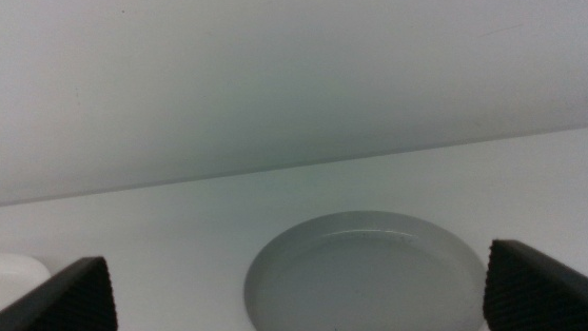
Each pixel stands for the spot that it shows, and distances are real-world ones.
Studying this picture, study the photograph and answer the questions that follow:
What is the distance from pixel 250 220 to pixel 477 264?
0.750ft

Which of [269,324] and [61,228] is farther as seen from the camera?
[61,228]

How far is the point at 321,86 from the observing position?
64.7 cm

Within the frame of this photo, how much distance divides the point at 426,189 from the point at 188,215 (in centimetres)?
26.9

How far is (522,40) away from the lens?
0.651m

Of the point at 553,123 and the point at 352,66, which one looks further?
the point at 553,123

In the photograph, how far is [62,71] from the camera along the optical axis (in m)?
0.596

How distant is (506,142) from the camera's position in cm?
62.9

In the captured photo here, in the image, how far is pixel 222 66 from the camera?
618mm

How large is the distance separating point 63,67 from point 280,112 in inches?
11.16

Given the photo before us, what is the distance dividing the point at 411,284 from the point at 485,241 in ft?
0.298

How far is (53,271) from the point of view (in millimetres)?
458

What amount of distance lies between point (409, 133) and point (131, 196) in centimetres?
39.4

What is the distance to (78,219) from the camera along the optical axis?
0.547 meters

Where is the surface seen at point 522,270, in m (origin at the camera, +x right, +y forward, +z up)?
(0.052, 0.111, -0.024)

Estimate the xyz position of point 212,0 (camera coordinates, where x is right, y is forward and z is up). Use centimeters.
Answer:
(-10.0, 58.1, 20.1)

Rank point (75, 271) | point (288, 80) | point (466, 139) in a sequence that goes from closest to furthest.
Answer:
point (75, 271), point (288, 80), point (466, 139)

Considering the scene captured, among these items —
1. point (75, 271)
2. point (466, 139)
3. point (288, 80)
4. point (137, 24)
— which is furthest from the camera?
point (466, 139)

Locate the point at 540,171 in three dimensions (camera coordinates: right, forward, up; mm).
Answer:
(278, 553, -7)

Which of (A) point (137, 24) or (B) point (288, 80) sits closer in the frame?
(A) point (137, 24)

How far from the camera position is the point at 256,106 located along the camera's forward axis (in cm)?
64.8

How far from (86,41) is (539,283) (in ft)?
1.962

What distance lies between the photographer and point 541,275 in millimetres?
105
